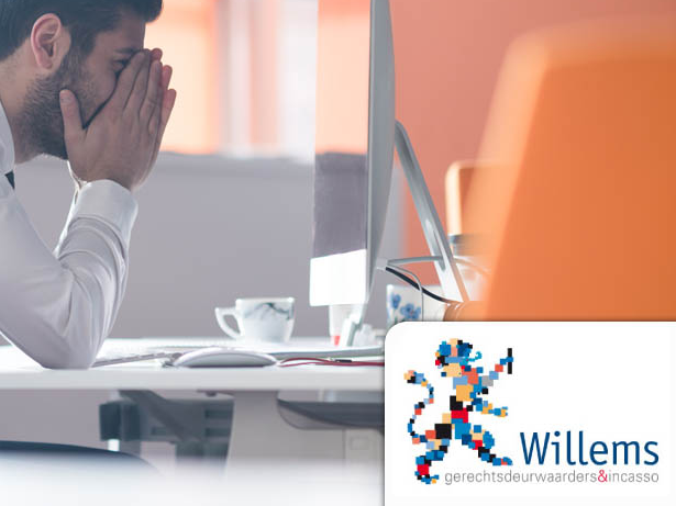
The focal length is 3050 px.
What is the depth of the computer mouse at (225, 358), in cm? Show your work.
Endpoints: (171, 362), (279, 362)
Physical size ≈ 11.7 cm
Size in pixels = 279 − 171 = 108 px
Distance = focal length × physical size / size in pixels = 3050 × 11.7 / 108 = 330.4 cm
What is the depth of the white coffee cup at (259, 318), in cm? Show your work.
Endpoints: (215, 320), (295, 318)
Physical size ≈ 9.9 cm
Size in pixels = √((295 − 215)² + (320 − 318)²) = 80 px
Distance = focal length × physical size / size in pixels = 3050 × 9.9 / 80 = 377.4 cm
